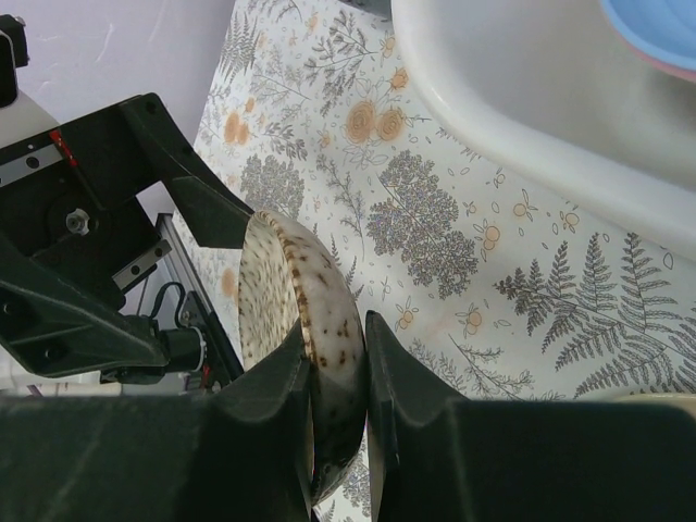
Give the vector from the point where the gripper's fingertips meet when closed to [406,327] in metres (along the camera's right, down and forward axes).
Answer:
(0.048, 0.031, 0.196)

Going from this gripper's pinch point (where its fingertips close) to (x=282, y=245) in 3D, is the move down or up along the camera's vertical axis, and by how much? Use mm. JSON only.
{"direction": "up", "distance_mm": 25}

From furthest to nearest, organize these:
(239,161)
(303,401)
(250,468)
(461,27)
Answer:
(239,161)
(461,27)
(303,401)
(250,468)

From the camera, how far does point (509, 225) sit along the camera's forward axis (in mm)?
282

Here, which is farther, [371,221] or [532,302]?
[371,221]

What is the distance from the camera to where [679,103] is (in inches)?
8.34

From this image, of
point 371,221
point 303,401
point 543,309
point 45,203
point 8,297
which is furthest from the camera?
point 371,221

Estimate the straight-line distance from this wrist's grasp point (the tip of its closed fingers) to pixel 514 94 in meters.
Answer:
0.113

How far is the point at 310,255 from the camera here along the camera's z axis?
0.397 ft

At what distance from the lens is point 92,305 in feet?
0.615

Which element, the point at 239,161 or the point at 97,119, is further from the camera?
the point at 239,161

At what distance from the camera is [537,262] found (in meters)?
0.266

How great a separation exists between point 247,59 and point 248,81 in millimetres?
33

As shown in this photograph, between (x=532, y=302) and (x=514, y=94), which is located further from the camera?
(x=532, y=302)

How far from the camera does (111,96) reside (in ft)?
2.113

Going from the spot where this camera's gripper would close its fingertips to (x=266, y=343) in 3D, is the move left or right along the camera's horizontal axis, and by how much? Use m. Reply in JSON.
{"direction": "left", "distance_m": 0.038}

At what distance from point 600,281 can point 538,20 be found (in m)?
0.141

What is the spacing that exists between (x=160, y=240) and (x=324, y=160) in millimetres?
205

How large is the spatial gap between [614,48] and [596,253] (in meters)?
0.115

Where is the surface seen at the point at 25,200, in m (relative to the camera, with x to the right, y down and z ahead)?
(-0.170, -0.034, 0.223)

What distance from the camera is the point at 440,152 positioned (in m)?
0.327

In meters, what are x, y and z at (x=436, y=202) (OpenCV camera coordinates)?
(0.068, -0.048, 0.328)

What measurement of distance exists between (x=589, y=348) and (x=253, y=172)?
1.432 ft

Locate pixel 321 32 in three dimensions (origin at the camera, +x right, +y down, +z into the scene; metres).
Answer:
(-0.029, -0.250, 0.453)

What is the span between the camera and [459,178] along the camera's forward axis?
313 mm

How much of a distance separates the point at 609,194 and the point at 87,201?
26.1cm

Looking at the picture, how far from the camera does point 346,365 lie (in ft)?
0.345
